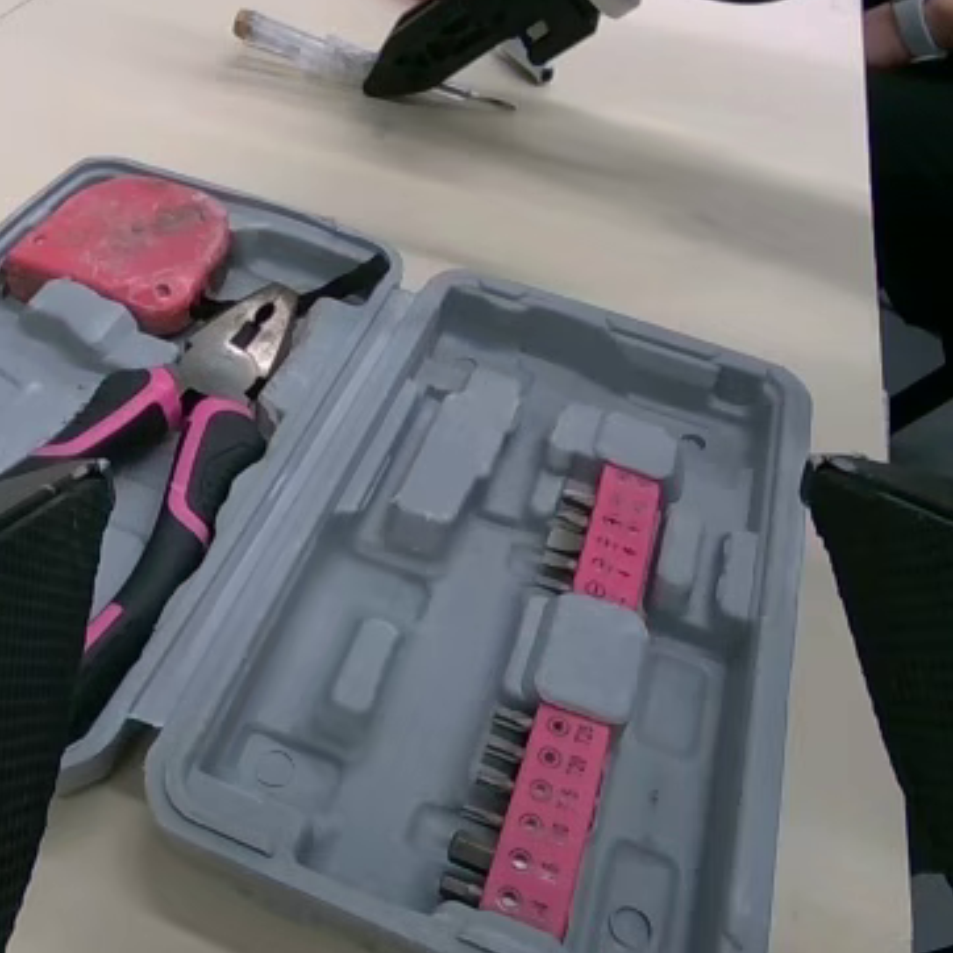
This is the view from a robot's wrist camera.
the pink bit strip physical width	0.017 metres.
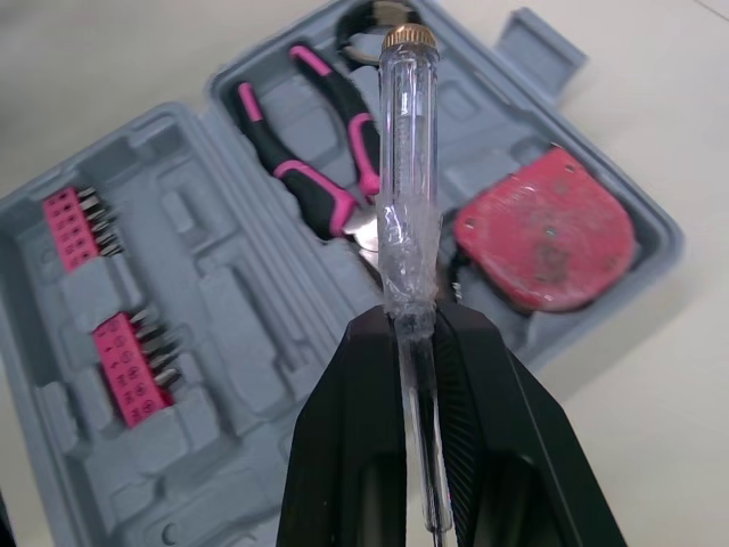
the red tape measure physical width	0.057 metres.
